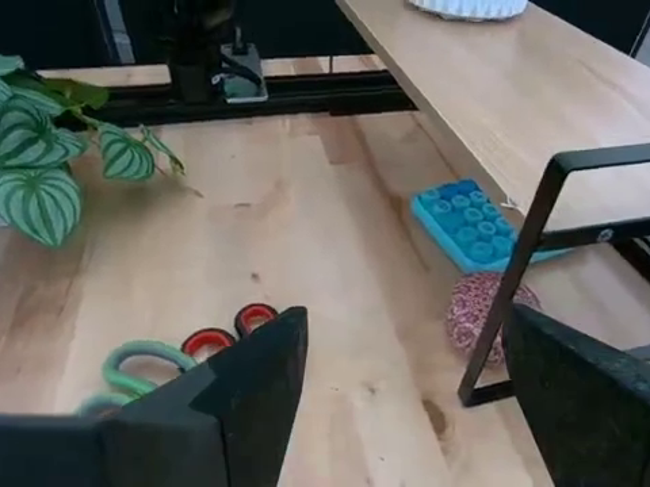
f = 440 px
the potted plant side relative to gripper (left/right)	left
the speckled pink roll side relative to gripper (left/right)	right
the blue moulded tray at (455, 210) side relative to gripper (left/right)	right
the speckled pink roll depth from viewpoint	299 mm
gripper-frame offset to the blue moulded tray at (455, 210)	right by 72 mm, down by 50 mm and forward by 282 mm
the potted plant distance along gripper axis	207 mm
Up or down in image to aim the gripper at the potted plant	up
